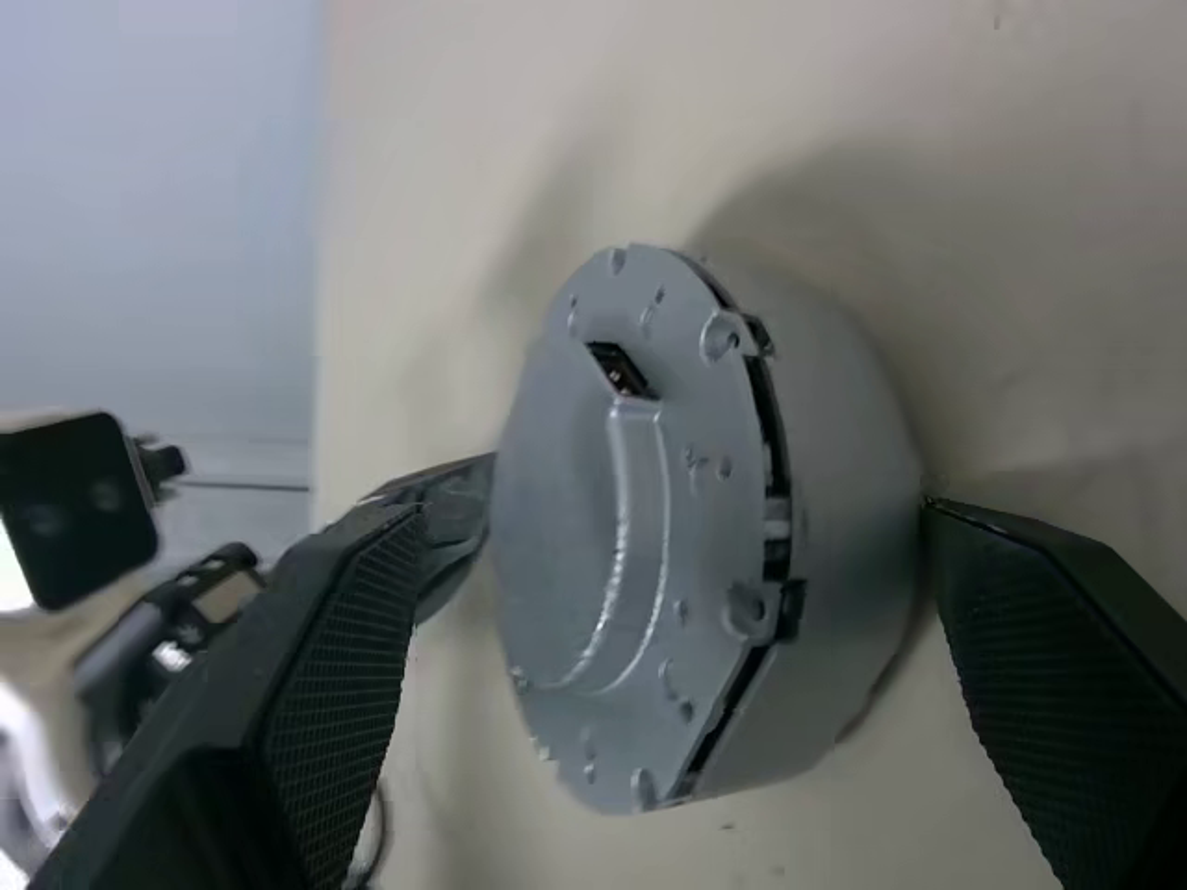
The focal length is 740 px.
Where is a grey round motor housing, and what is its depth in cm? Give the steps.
Position in the image: (707, 501)
Endpoints: (688, 800), (718, 265)
Apparent size = √((718 − 688)² + (800 − 265)²) = 536 px
Real size ≈ 7.1 cm
Depth = focal length × real size ÷ apparent size = 740 × 7.1 ÷ 536 = 9.8 cm
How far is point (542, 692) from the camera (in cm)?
12.5
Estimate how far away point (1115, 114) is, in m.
0.089
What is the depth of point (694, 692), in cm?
8.8
